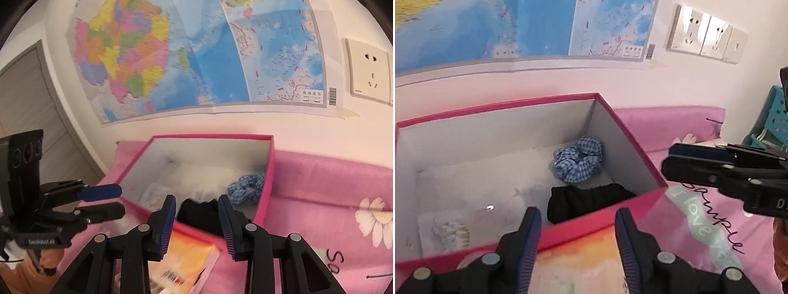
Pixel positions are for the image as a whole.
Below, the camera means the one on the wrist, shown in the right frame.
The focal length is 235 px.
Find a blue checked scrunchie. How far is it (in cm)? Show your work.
Location: (579, 160)
Edges: (553, 174), (602, 149)
Apparent span = sqrt((602 - 553)**2 + (174 - 149)**2) = 55 px
Real span ~ 8.0 cm
Distance from the camera = focal length * real span / apparent span = 235 * 8.0 / 55 = 34.2 cm
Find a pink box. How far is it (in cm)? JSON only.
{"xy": [526, 183], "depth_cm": 31.4}
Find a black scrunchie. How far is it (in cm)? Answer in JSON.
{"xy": [583, 202], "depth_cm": 22.5}
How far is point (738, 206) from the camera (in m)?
0.340
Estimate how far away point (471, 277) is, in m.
0.062
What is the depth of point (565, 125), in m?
0.352
